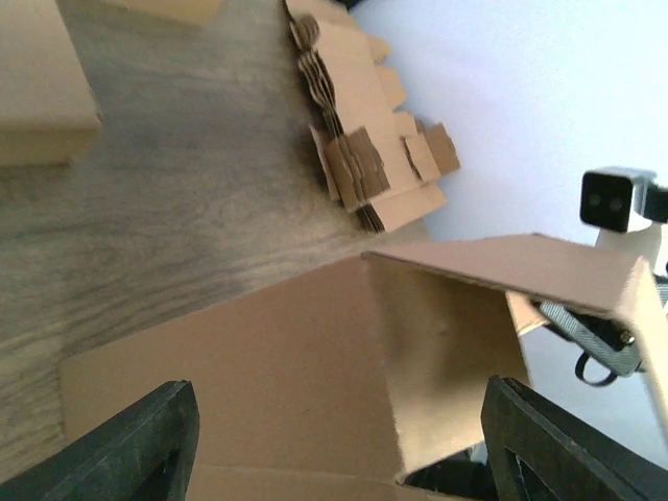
What's the planar correction from the current tool axis to the cardboard at (x=49, y=120), in cm? -> 17.8 centimetres left, then 4.2 centimetres up
Report the distance the cardboard at (x=49, y=120) lies ahead of the fingertips along the gripper's heading. Give it in cm. -> 18.7 centimetres
From the wrist camera, does the paper box at (x=379, y=380) show up left or right of the gripper? -> right
I need the approach-axis distance from the fingertips to the paper box at (x=379, y=380). Give it in cm. -> 1.5 centimetres
